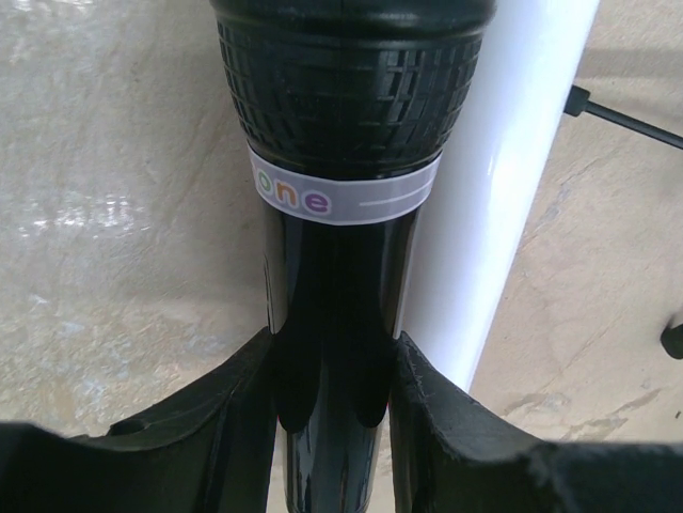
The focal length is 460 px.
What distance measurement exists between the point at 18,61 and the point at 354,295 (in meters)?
0.091

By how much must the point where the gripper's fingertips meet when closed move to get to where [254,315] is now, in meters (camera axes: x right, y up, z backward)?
(-0.029, 0.005, -0.013)

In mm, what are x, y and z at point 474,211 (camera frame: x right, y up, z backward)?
(34, 12, -116)

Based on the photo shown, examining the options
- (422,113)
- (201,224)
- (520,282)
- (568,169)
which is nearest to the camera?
(422,113)

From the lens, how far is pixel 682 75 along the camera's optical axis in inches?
5.89

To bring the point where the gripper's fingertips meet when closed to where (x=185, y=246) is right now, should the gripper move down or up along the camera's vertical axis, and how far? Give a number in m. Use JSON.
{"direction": "up", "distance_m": 0.029}

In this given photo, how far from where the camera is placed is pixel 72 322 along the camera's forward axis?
144mm

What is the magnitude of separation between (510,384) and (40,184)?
21.2 cm

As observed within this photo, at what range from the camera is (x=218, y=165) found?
12.8cm

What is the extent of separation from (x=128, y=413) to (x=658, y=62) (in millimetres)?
221

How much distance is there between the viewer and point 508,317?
0.197m

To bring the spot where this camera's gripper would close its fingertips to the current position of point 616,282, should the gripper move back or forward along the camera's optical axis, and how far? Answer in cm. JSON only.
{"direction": "forward", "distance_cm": 5.5}

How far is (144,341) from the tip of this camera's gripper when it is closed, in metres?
0.065

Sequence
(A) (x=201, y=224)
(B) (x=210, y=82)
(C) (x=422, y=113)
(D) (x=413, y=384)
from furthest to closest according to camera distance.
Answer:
(A) (x=201, y=224)
(B) (x=210, y=82)
(D) (x=413, y=384)
(C) (x=422, y=113)

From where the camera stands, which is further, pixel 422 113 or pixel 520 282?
pixel 520 282

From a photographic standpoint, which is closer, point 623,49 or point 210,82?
point 210,82

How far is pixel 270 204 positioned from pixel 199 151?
4.6 centimetres

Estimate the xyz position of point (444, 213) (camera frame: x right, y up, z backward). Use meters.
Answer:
(0.027, 0.011, -0.118)

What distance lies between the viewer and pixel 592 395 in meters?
0.257

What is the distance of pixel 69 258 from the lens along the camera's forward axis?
0.132 meters

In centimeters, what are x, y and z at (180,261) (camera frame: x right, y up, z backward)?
(-4.9, -0.1, -14.2)

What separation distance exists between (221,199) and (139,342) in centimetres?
6.0

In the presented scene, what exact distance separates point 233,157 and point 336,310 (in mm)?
57

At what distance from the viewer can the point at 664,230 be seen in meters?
0.192

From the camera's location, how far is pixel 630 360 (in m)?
0.246

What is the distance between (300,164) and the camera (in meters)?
0.079

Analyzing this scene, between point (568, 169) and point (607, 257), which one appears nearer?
point (568, 169)
